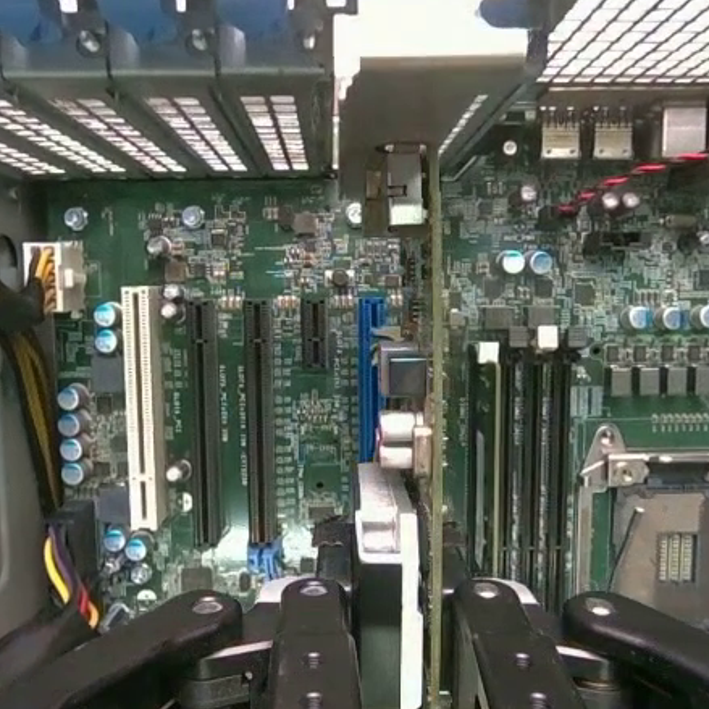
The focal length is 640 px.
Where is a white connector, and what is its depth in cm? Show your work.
Position in the image: (142, 356)
Opposite edges: (140, 286), (149, 528)
Size in the image = sqrt((149 - 140)**2 + (528 - 286)**2) = 242 px
Real size ~ 8.5 cm
Distance = focal length * real size / size in the image = 640 * 8.5 / 242 = 22.5 cm
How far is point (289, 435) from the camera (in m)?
0.235
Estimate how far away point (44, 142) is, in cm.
17.1
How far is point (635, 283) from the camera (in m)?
0.233
